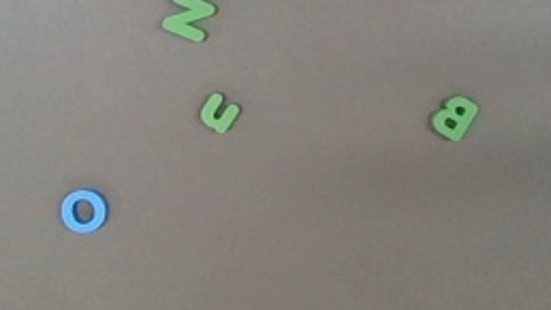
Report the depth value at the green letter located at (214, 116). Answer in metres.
0.617 meters
